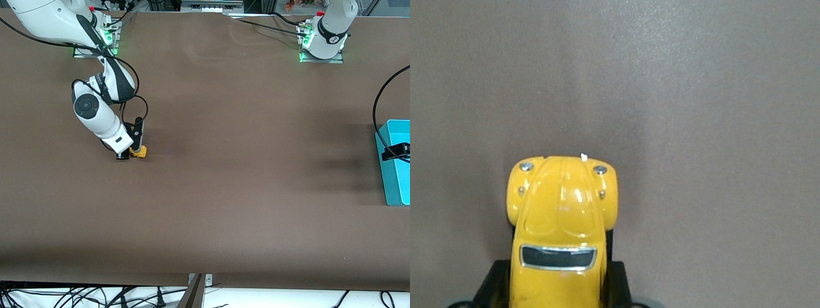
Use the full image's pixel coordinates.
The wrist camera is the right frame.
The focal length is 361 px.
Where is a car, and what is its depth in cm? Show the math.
Location: (558, 261)
Endpoints: (512, 263), (606, 264)
Span in pixels = √((606 − 512)² + (264 − 263)²) = 94 px
True span ≈ 3.6 cm
Depth = focal length × true span / span in pixels = 361 × 3.6 / 94 = 13.8 cm
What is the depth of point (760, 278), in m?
0.167
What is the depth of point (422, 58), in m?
0.160
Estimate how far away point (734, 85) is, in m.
0.162
